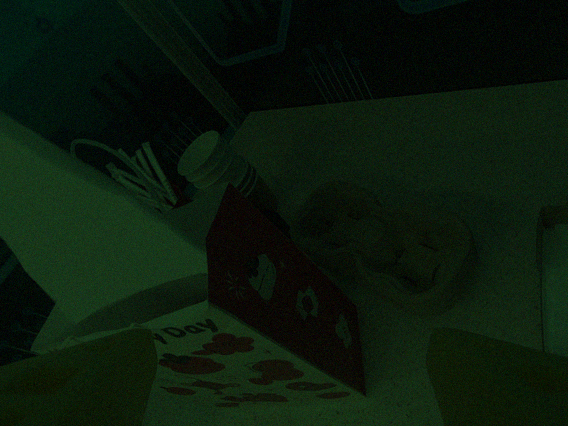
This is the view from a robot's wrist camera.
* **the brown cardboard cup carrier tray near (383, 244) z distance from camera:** 39cm
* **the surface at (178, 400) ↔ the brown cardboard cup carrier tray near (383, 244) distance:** 39cm
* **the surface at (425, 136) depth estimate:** 55cm
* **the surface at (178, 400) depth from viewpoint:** 53cm
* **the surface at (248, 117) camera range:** 93cm
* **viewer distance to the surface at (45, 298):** 72cm
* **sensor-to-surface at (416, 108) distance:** 59cm
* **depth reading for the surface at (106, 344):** 8cm
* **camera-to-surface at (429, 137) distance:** 54cm
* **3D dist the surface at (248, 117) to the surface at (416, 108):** 47cm
